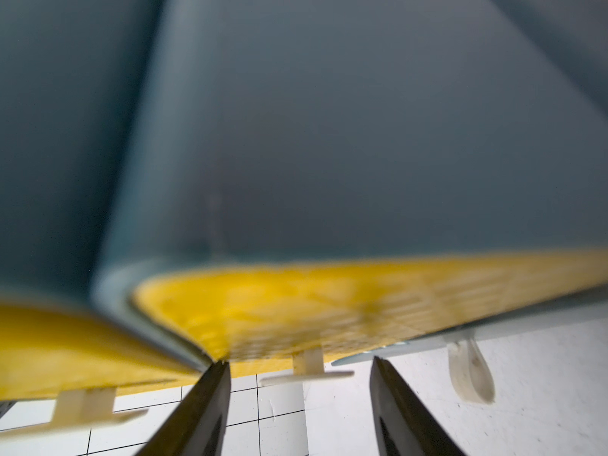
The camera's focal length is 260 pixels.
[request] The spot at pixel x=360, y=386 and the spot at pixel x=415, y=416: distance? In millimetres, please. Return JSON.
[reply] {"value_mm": 280}
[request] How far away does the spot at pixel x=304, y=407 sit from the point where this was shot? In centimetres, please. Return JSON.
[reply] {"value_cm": 57.5}
